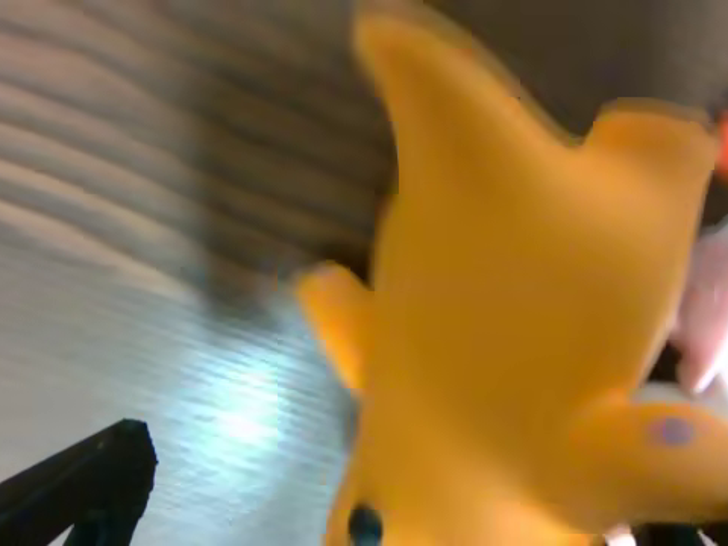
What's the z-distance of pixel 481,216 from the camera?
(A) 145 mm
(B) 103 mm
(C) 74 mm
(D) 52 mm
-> B
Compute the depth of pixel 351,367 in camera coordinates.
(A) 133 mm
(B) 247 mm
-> A
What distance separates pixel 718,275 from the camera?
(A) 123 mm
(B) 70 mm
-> A
